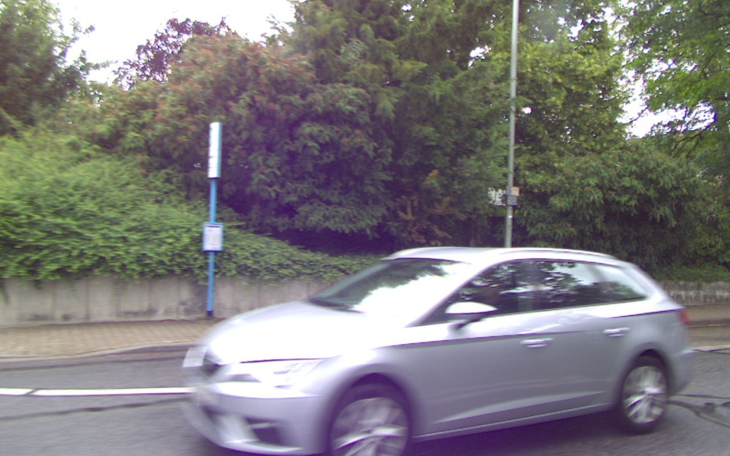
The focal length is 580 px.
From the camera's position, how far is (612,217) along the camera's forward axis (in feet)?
50.9

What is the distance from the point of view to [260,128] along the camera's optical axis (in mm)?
10283

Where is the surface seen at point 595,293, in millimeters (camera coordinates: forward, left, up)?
(4874, -1809, -508)

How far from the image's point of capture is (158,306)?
943cm

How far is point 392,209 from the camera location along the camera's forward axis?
12.6 meters

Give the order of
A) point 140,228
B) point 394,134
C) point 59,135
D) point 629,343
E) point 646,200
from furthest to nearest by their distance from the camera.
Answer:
point 646,200, point 394,134, point 59,135, point 140,228, point 629,343

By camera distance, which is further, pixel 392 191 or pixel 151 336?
pixel 392 191

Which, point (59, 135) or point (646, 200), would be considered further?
point (646, 200)

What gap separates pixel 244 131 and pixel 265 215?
5.45 ft

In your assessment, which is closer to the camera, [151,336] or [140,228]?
[151,336]

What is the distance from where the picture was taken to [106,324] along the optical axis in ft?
27.9

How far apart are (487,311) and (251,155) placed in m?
7.04

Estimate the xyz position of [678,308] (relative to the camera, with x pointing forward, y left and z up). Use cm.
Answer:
(531, -265, -66)

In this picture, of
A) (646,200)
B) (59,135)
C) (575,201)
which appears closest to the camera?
(59,135)

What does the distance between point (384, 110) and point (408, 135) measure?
4.22 ft

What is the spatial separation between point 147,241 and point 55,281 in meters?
1.53

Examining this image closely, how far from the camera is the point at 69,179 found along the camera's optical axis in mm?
9106

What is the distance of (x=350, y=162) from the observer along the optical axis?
11.1 metres

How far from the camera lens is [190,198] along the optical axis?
10607 mm

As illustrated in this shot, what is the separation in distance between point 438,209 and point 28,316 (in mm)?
8086

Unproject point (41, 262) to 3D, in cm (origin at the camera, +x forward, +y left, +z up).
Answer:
(833, 495, -51)

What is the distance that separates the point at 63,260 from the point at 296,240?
16.9 feet

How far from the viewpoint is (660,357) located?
16.7 feet
